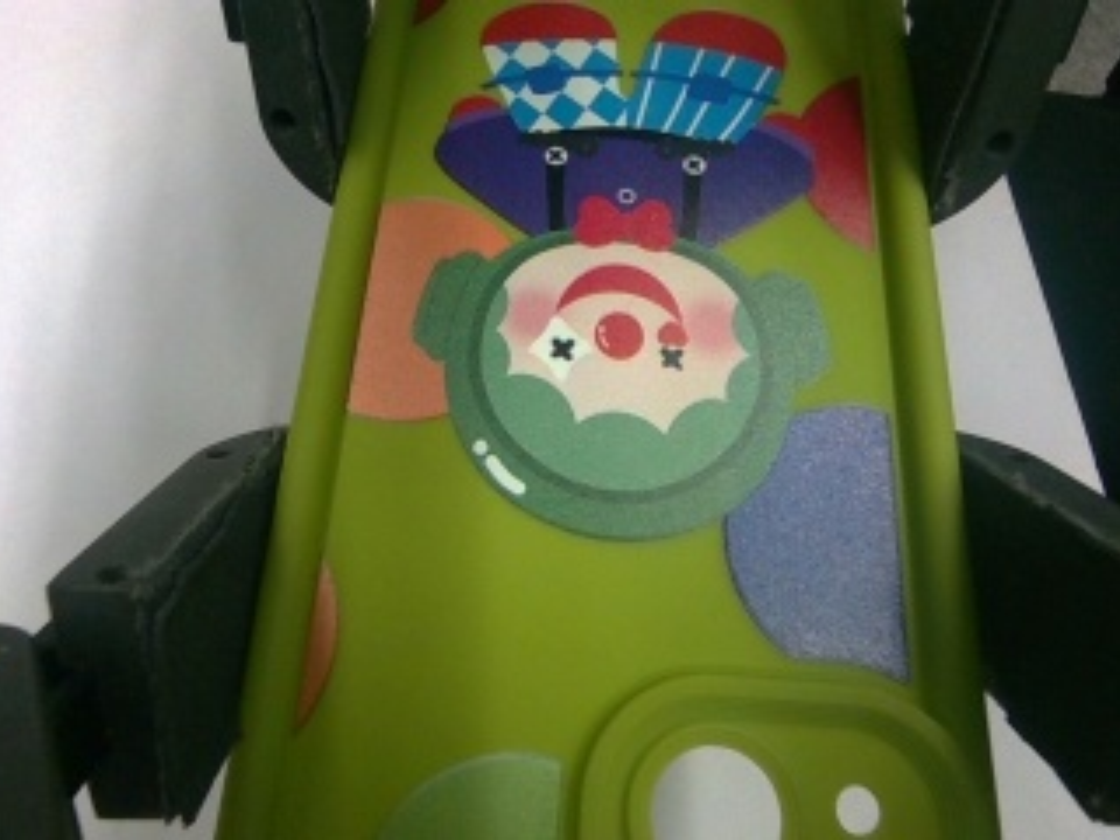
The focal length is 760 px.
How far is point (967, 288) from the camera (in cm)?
18.4
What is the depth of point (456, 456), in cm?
7.9
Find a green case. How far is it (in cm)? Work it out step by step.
Pixel: (614, 586)
Opposite edges: (295, 419), (950, 419)
Apparent size = 950 - 295 = 655 px
True size ≈ 6.8 cm
Distance = focal length · true size / apparent size = 760 · 6.8 / 655 = 7.9 cm
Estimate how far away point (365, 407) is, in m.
0.081
